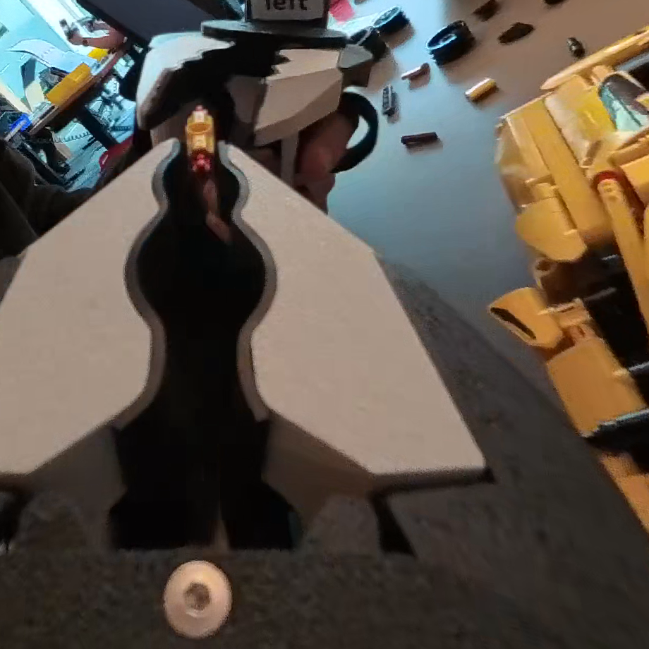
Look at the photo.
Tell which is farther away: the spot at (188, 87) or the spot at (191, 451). the spot at (191, 451)
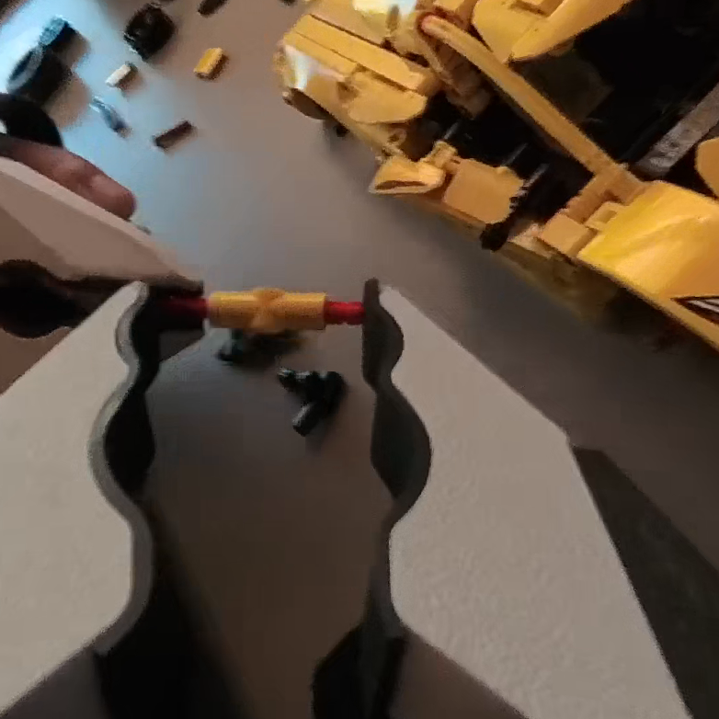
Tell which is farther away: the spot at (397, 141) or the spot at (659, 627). the spot at (397, 141)
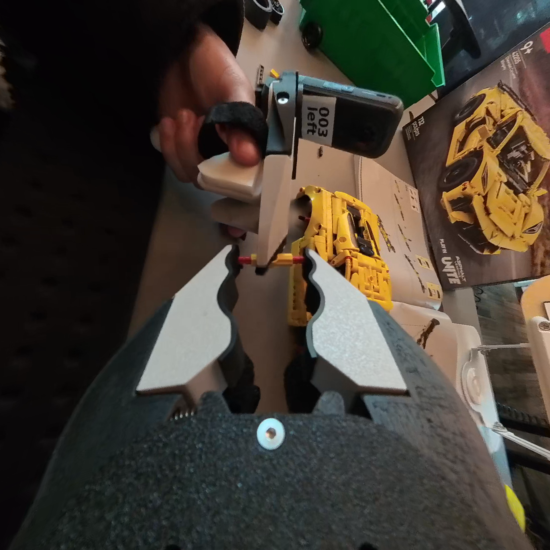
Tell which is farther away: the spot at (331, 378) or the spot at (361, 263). the spot at (361, 263)
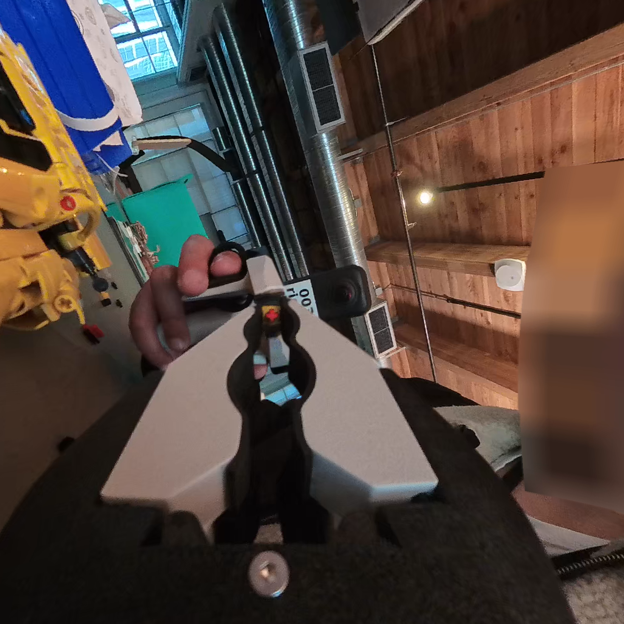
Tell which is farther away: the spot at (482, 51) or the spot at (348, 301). the spot at (482, 51)
